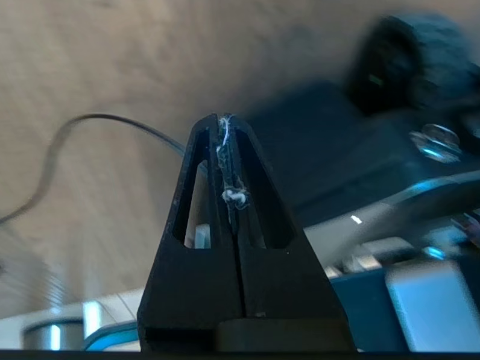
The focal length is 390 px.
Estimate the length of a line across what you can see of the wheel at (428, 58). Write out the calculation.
Real size ≈ 14.3 cm
Opposite edges: (354, 68), (469, 54)
Size in the image = √((469 - 354)² + (68 - 54)²) = 116 px
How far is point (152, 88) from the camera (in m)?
0.51
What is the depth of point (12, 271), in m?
0.82
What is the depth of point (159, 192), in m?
0.70
